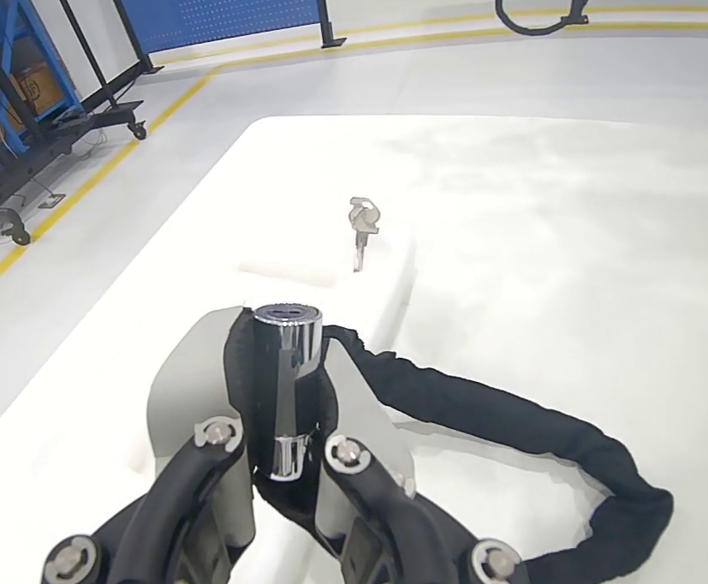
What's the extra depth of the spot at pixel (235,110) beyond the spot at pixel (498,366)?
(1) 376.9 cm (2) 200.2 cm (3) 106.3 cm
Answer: (2)
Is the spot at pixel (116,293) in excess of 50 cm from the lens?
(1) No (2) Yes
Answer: (1)
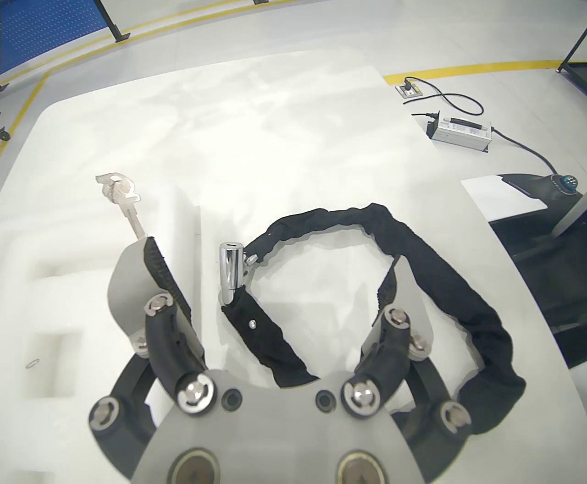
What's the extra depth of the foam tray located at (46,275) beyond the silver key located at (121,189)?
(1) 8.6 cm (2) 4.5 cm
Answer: (2)
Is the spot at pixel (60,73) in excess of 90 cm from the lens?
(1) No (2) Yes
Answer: (2)
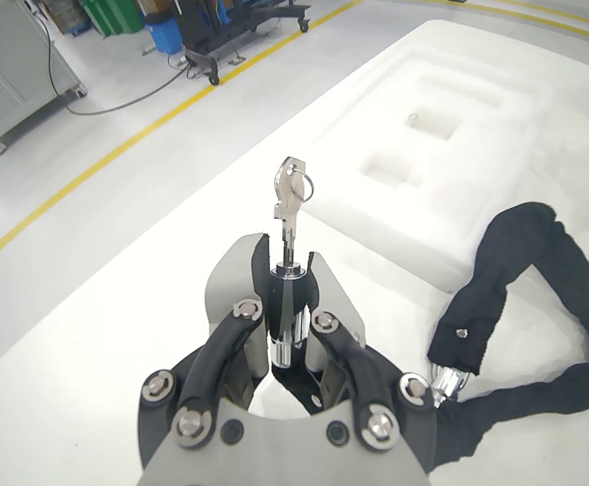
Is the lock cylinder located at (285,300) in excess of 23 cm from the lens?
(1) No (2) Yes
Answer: (1)
